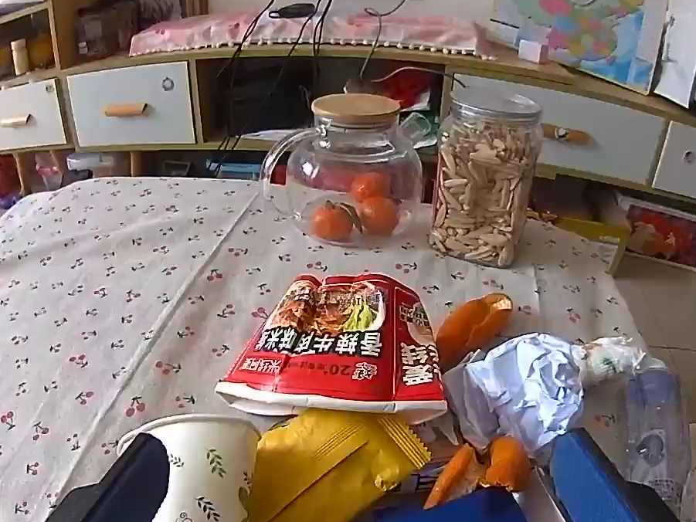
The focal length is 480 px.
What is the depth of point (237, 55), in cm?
87.0
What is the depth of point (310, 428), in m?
0.243
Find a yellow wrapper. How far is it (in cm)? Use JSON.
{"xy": [325, 475], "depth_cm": 22.6}
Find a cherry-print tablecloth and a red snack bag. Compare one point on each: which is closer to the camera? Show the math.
Cherry-print tablecloth: at (24, 336), depth: about 33.6 cm
Red snack bag: at (341, 347), depth: about 25.4 cm
Comparison: 25.4 < 33.6
Closer to the camera: red snack bag
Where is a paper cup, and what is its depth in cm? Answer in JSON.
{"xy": [202, 506], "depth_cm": 18.9}
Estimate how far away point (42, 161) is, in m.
1.151
